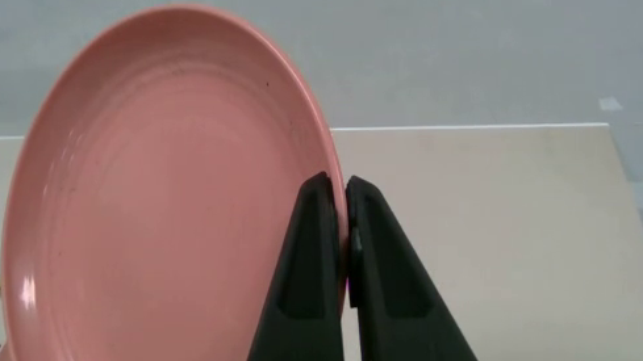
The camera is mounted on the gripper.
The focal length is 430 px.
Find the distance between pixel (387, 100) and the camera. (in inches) 25.4 in
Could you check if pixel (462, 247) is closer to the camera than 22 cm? no
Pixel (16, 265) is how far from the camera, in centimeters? 17.1 cm
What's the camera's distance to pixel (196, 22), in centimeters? 14.5 cm
